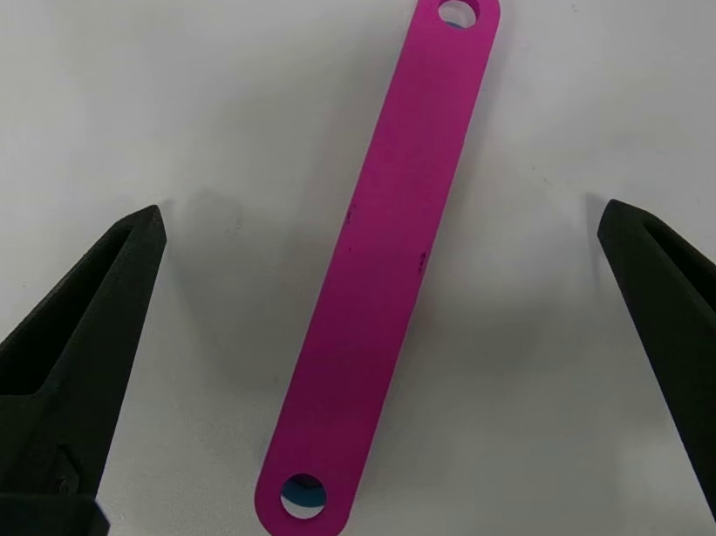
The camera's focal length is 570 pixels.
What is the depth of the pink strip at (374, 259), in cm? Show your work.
Real size ≈ 1.9 cm
Edges: (334, 247), (422, 274)
Size in pixels = √((422 - 334)² + (274 - 247)²) = 92 px
Distance = focal length × real size / size in pixels = 570 × 1.9 / 92 = 11.8 cm
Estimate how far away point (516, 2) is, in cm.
14.9
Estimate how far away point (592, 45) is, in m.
0.146
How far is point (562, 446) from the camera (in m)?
0.128
